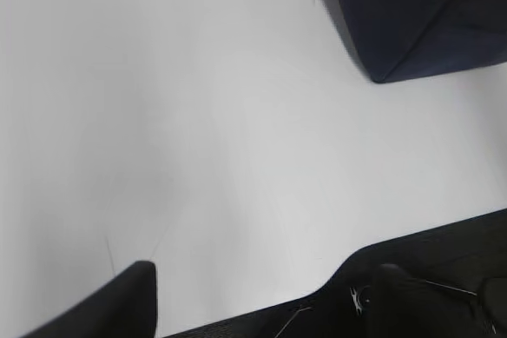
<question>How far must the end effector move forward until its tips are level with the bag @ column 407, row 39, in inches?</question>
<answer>9.9 inches.</answer>
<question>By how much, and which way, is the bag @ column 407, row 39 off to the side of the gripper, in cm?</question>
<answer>Right: 11.0 centimetres.</answer>
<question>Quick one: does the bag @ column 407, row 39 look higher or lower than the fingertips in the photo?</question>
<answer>Higher.</answer>
